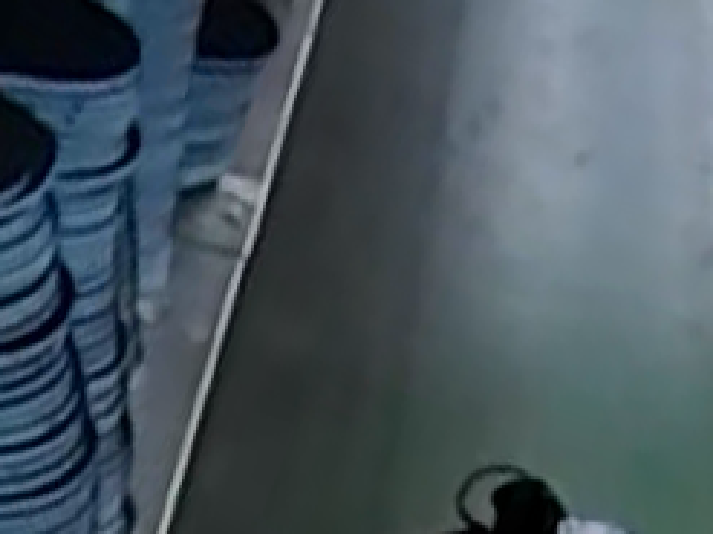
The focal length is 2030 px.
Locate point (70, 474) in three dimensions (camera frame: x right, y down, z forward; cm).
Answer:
(-8.6, 6.3, 60.8)

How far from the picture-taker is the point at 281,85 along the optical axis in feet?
3.303

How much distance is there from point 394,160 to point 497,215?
59 millimetres

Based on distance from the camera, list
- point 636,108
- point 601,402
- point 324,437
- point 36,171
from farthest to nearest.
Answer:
point 636,108 > point 601,402 > point 324,437 > point 36,171

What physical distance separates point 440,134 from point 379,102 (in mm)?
35

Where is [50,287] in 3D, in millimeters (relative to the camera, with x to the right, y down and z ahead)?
(-88, 6, 583)

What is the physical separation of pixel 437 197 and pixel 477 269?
2.20 inches

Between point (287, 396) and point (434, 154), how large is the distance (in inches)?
8.73

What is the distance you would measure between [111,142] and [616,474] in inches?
15.36

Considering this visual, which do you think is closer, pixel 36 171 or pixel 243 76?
pixel 36 171

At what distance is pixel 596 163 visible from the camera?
1.048m

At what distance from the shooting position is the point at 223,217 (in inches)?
36.04

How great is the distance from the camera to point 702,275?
0.987 metres

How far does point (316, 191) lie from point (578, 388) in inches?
6.39

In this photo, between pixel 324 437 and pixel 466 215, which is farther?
pixel 466 215

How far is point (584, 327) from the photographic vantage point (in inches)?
37.49

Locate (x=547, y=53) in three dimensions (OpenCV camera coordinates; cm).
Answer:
(10.4, -11.8, 114.1)

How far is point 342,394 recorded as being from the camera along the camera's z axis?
0.855 metres

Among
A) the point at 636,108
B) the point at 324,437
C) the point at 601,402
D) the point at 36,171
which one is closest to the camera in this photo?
the point at 36,171

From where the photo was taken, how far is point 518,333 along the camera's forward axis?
95.6cm

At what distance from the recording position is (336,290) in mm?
988

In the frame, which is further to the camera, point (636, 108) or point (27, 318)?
point (636, 108)

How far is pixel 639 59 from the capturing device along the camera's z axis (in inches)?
43.95
